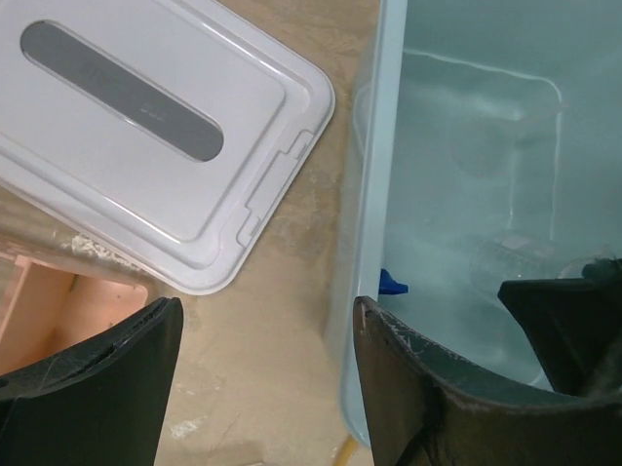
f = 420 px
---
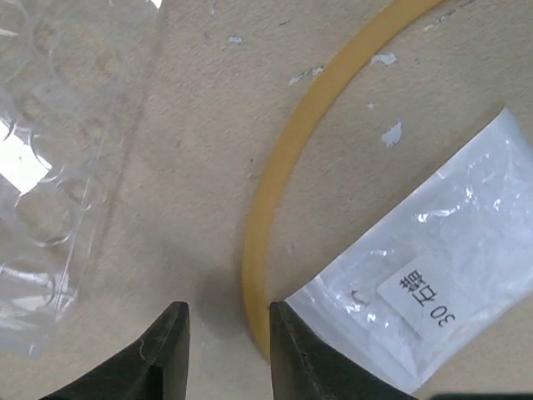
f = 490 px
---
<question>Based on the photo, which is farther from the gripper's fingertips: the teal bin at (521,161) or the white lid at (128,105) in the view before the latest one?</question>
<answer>teal bin</answer>
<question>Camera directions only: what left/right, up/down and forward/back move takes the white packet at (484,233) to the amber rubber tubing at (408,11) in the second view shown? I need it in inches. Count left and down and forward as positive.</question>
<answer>1.2, -2.4, -0.8</answer>
